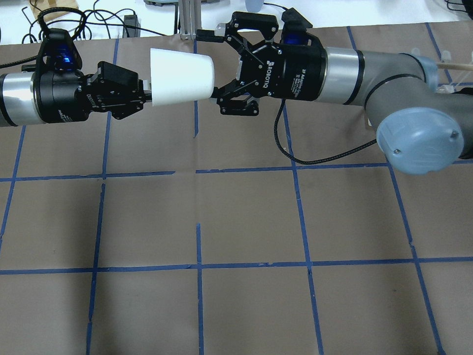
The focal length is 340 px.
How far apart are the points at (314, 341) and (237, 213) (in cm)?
31.4
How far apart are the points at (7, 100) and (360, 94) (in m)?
0.479
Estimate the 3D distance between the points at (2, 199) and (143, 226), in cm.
37.7
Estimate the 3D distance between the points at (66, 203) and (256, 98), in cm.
57.2
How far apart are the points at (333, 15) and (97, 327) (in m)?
1.206
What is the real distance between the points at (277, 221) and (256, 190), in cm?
9.0
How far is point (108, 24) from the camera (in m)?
1.199
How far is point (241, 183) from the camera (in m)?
0.865
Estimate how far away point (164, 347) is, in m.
0.719
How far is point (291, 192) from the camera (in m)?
0.849
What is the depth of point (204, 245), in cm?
80.4
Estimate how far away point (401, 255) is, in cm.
77.4
